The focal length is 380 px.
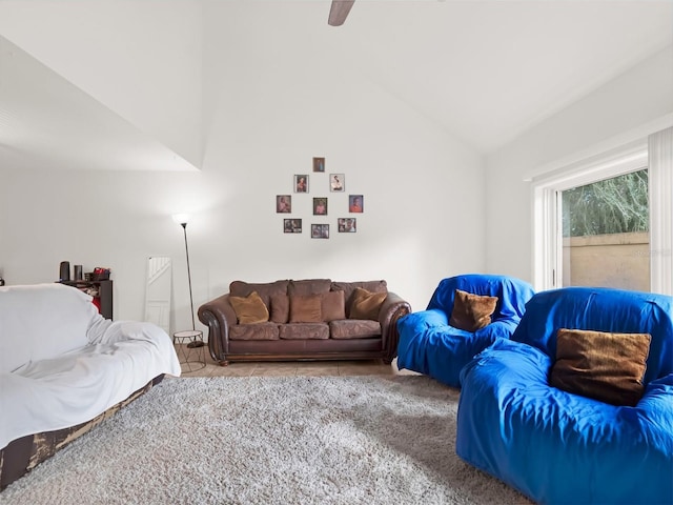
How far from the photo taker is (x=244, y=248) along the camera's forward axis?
16.8ft

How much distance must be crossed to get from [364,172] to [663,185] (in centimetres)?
327

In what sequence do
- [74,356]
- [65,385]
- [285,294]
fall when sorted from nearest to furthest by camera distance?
[65,385] < [74,356] < [285,294]

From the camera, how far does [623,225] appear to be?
319 centimetres

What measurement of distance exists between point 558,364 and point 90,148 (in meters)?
4.65

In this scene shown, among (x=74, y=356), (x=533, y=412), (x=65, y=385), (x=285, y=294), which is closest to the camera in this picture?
(x=533, y=412)

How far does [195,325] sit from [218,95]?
3.11 metres

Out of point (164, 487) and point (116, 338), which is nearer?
point (164, 487)

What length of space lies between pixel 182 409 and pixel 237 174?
3.27m

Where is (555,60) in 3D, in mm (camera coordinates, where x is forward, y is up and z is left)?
(3035, 1534, -1753)

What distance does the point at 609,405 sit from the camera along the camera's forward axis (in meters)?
1.78

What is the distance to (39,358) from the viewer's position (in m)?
2.45

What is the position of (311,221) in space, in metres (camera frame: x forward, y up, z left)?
(5.14, 0.42, 0.33)

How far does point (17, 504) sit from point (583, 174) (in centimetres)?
441

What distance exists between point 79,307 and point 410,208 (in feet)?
12.9

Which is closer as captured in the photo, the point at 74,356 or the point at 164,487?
the point at 164,487

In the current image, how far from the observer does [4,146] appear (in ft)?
13.0

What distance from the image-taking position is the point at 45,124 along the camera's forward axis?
3.34 metres

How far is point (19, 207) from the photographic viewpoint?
5.09m

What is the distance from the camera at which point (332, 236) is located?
16.9ft

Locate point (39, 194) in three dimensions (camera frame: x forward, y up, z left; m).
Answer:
(5.11, 0.78, 4.00)

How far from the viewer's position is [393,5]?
3.46 meters
